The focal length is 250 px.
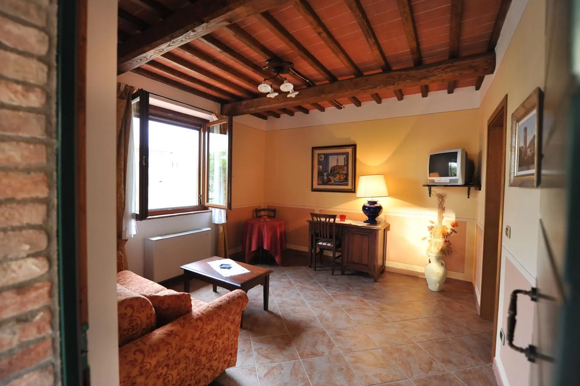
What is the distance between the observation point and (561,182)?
0.49 meters

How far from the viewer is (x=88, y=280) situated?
655mm

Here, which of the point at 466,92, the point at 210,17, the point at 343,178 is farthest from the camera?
the point at 343,178

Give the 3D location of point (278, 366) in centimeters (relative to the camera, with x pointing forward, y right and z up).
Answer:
(201, -10, -141)

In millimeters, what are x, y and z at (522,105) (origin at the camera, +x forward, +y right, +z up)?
(1528, 1393, 530)

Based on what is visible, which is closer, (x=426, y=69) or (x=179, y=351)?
(x=179, y=351)

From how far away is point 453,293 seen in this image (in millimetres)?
3442

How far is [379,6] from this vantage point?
6.81 ft

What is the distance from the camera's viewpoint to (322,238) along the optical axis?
4.23m

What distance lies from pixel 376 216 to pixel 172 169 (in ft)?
11.0

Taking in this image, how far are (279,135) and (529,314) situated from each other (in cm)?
463

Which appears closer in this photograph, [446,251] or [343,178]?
[446,251]

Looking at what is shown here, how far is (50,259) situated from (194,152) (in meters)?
3.92

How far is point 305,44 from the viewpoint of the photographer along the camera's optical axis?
104 inches

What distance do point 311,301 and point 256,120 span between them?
367 centimetres

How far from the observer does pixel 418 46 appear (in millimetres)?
2678

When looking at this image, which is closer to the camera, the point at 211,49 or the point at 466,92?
the point at 211,49

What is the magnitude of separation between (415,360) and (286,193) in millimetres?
3635

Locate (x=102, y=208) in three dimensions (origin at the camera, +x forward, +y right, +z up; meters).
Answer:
(0.69, -0.54, -0.05)

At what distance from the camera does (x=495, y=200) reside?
8.84 ft

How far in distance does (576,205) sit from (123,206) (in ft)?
11.1

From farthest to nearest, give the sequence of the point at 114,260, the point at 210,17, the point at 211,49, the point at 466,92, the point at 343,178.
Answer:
the point at 343,178 → the point at 466,92 → the point at 211,49 → the point at 210,17 → the point at 114,260

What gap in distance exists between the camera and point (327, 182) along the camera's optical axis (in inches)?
190
